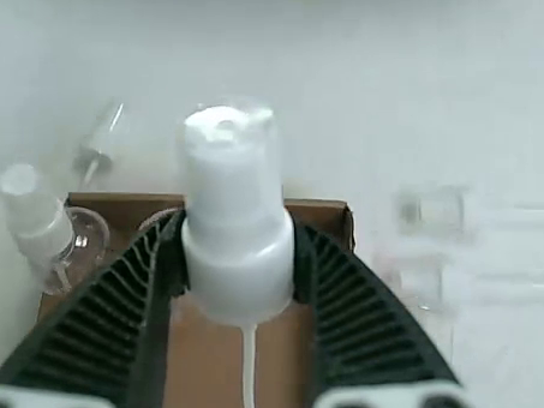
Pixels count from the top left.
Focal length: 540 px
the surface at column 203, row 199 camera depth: 11.9 cm
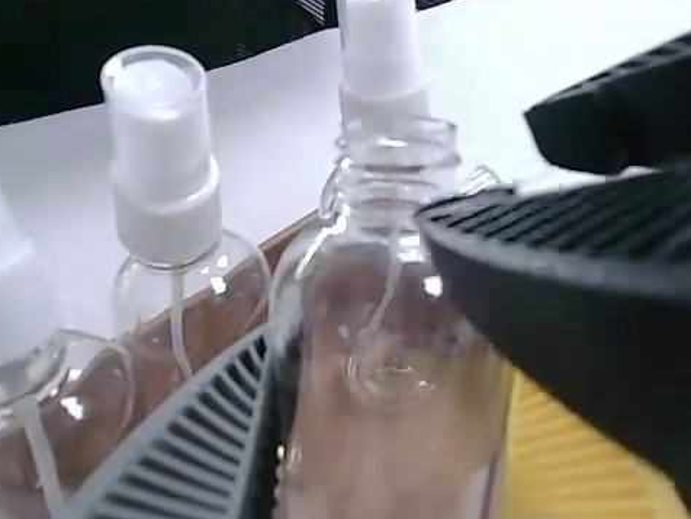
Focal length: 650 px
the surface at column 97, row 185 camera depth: 39.6 cm
